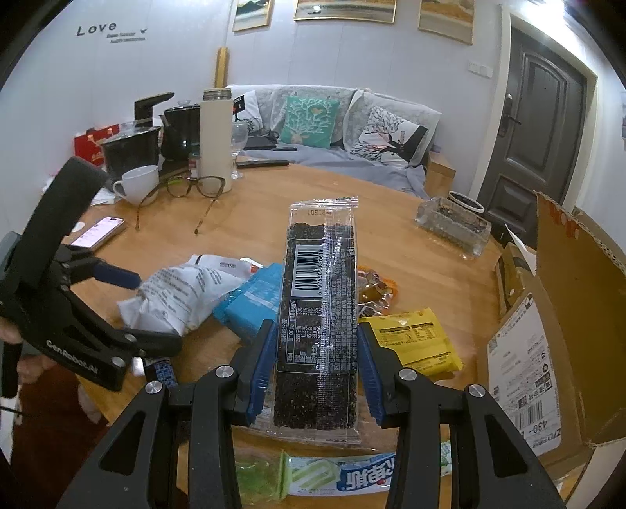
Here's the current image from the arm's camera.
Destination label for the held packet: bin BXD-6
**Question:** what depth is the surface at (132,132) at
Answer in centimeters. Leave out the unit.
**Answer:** 35.2

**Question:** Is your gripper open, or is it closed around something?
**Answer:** Closed around a packet

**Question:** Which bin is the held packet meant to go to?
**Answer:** Bin BXD-6

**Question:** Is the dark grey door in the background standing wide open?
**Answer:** No, the door is shut.

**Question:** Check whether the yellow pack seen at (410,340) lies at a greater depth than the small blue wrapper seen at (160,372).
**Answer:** yep

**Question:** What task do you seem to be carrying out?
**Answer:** You seem to be picking up packaged snacks from a table, perhaps to put them in the cardboard box.

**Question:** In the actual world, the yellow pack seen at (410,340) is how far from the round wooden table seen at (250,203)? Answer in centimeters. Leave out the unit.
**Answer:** 34.5

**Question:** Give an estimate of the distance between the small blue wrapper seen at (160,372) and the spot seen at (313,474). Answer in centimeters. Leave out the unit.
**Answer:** 12.1

